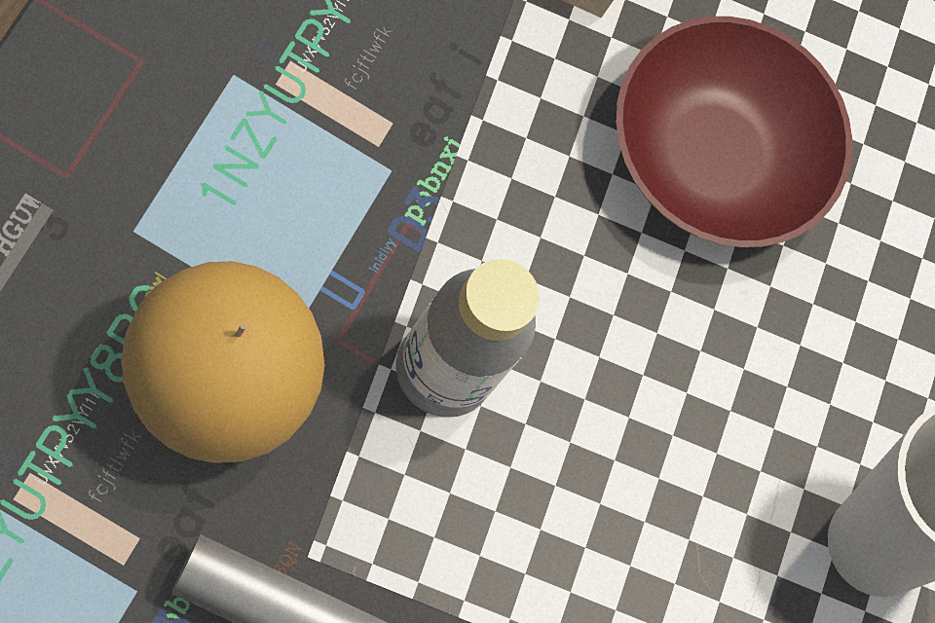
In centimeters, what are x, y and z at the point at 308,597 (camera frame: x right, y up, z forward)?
(-6.4, -11.5, 127.0)

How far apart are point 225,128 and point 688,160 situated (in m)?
0.206

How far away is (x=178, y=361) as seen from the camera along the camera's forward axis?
124.1cm

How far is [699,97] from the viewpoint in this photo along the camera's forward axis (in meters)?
1.405

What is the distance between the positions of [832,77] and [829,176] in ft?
0.209

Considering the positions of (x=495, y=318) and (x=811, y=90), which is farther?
(x=811, y=90)

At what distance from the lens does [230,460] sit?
50.00 inches

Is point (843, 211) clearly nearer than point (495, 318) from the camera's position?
No

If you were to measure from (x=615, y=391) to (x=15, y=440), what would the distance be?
25.8cm

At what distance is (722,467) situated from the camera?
135.7 centimetres

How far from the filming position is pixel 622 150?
1358 millimetres

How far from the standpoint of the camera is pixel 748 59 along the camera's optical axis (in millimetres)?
1403

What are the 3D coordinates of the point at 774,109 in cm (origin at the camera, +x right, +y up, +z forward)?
(13.7, 9.0, 140.8)

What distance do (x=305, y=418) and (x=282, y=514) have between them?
0.172 ft

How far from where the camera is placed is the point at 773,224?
1381 mm

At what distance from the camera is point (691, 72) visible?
1.401m

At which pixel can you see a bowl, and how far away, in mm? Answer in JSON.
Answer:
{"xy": [733, 131], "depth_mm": 1404}
